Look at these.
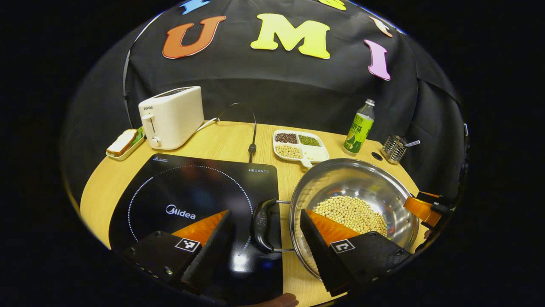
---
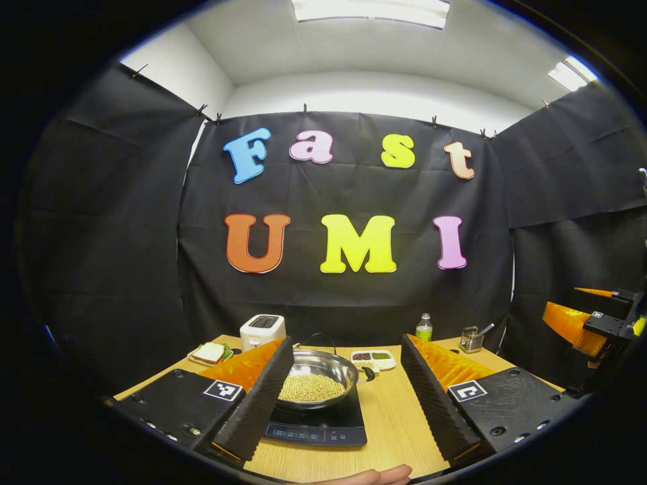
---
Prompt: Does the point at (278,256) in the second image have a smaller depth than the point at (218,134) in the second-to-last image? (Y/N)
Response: N

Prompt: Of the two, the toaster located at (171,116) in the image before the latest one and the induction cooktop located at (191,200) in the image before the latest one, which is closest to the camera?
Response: induction cooktop

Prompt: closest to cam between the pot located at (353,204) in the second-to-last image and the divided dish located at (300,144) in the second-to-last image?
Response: pot

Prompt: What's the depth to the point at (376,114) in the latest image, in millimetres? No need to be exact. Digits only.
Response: 1078

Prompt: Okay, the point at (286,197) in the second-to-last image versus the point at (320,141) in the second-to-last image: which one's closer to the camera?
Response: point at (286,197) in the second-to-last image

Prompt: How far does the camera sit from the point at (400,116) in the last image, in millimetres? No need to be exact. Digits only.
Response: 1123

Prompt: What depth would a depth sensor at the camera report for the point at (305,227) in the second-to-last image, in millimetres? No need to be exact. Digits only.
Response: 120

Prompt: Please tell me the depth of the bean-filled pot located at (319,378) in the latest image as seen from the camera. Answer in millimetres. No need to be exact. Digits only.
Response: 471

